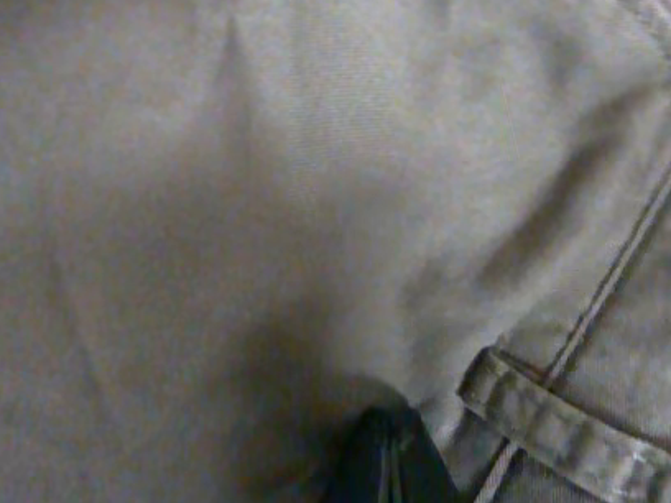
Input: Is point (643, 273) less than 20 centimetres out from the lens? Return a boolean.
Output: true
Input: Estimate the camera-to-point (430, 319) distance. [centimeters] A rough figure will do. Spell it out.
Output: eleven centimetres
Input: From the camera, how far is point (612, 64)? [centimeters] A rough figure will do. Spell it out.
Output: thirteen centimetres
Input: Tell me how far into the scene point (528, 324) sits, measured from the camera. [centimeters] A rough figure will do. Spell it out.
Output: eleven centimetres
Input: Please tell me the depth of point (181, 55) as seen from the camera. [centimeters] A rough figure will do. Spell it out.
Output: eleven centimetres
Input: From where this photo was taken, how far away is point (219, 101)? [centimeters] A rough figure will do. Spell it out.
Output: eleven centimetres
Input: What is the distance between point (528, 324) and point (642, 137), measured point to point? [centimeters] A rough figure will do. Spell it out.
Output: six centimetres
